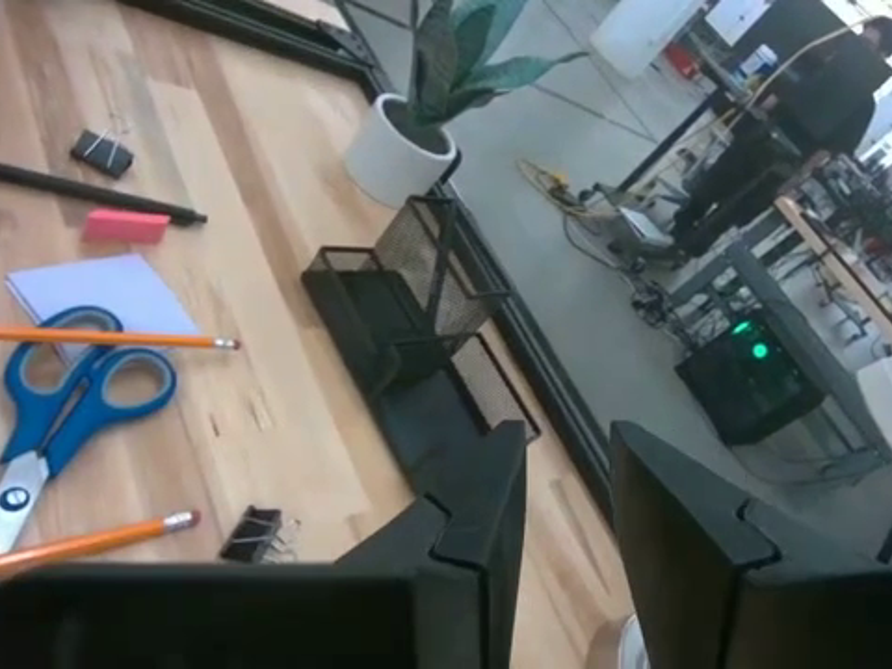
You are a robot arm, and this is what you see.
With a horizontal ruler's zero at the left edge of the photo, which has the larger reading, the binder clip at (x=255, y=545) or the blue-handled scissors at (x=52, y=428)? the binder clip
Rotate this image 180 degrees: would the binder clip at (x=255, y=545) then appear higher than the blue-handled scissors at (x=52, y=428)? yes
If things can only be pushed rightward in the camera's view, which of the binder clip at (x=255, y=545) or the pencil at (x=97, y=541) should be pushed to widen the gap between them? the binder clip
If the blue-handled scissors at (x=52, y=428) is the target, which direction of camera turn would worsen the aim, left or right? right
From the wrist camera's view, if the gripper slides left, is it moving away from or toward the pencil at (x=97, y=541)? toward
